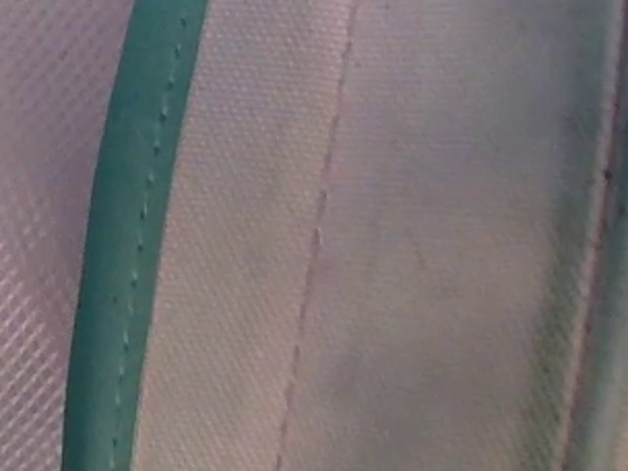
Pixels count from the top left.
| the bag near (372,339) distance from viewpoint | 10 cm |
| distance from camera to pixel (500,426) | 9 cm |
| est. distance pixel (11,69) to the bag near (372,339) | 5 cm |
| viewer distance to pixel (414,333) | 10 cm |
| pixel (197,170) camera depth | 10 cm |
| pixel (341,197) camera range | 10 cm |
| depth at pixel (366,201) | 10 cm |
